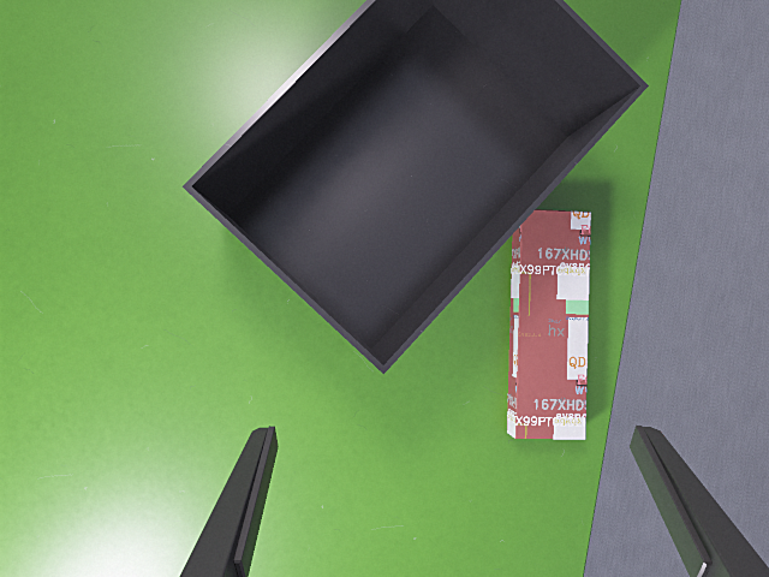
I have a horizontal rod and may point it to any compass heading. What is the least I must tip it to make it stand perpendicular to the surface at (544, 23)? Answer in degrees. 0
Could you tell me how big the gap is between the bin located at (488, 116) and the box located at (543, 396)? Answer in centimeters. 0.5
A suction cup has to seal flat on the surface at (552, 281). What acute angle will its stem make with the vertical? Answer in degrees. 0
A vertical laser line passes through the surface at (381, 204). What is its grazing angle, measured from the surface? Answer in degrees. 90
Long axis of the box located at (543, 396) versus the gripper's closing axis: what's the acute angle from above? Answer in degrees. 88
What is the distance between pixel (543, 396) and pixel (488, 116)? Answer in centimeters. 20.1
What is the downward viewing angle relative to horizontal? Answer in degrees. 85
